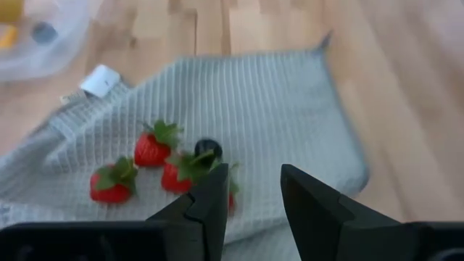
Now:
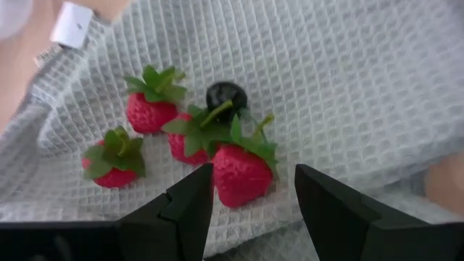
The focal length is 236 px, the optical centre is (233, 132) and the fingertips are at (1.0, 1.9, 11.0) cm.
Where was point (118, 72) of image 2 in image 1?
[132, 119]
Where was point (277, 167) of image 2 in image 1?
[237, 200]
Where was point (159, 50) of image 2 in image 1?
[166, 111]
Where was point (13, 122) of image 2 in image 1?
[29, 140]
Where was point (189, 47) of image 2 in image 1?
[187, 113]
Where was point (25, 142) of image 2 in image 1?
[31, 159]
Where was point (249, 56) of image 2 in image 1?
[227, 125]
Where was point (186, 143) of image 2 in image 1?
[179, 173]
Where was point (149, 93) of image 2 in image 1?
[157, 136]
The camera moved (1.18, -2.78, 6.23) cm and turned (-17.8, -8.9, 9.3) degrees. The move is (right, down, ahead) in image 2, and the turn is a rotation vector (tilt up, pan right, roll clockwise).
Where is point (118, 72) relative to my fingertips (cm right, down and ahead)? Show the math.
Same point in image 1: (132, 119)
Lens distortion: small
With the camera's turn undone = (132, 119) rotated by (17.8, 8.9, -9.3) degrees = (162, 59)
Parallax in x = 162 - 118 = 44 px
Pixels from centre = 162 - 233 = -71 px
Depth = (focal length * move right - pixels from centre * move ahead) / parallax = (236 * 1.18 - (-71) * 6.23) / 44 = (278.48 - (-442.33)) / 44 = 720.81 / 44 = 16.4 cm
Right of the camera: about -8.1 cm
Down from the camera: about -4.3 cm
Offset = (right, down, depth) - fingertips = (-8.1, -4.3, 16.4) - (1.0, 1.9, 11.0) = (-9.1, -6.2, 5.4) cm
Between the fingers? no
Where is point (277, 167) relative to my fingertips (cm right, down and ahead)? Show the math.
Same point in image 1: (237, 200)
Lens distortion: small
With the camera's turn undone = (237, 200) rotated by (17.8, 8.9, -9.3) degrees = (278, 121)
Parallax in y = 121 - 167 = -46 px
Pixels from centre = 121 - 132 = -11 px
Depth = (focal length * move down - pixels from centre * move ahead) / parallax = (236 * (-2.78) - (-11) * 6.23) / (-46) = (-656.08 - (-68.53)) / (-46) = -587.55 / (-46) = 12.8 cm
Right of the camera = (x - centre x) * depth / focal length = (277 - 233) * 12.8 / 236 = 2.4 cm
Down from the camera = (y - centre y) * depth / focal length = (167 - 132) * 12.8 / 236 = 1.9 cm
Offset = (right, down, depth) - fingertips = (2.4, 1.9, 12.8) - (1.0, 1.9, 11.0) = (1.4, 0.0, 1.8) cm
Between the fingers? no
